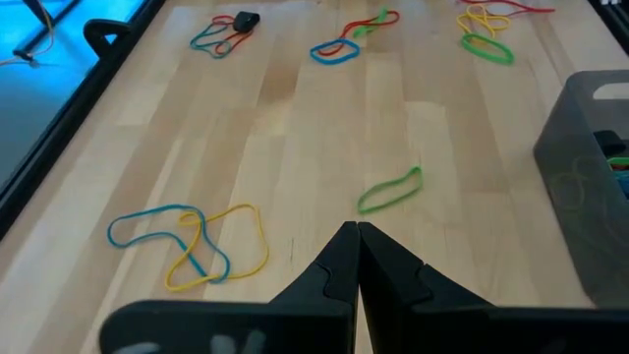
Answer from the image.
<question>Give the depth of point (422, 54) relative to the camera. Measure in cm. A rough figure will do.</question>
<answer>It's about 44 cm away.</answer>
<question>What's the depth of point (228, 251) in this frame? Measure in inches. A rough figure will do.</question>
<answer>12 in or so.</answer>
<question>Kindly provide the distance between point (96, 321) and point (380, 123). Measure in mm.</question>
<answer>It comes to 344 mm.</answer>
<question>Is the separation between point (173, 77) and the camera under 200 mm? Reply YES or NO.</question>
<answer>NO</answer>
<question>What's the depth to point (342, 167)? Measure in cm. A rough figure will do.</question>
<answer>35 cm.</answer>
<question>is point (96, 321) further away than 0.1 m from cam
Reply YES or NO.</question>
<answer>YES</answer>
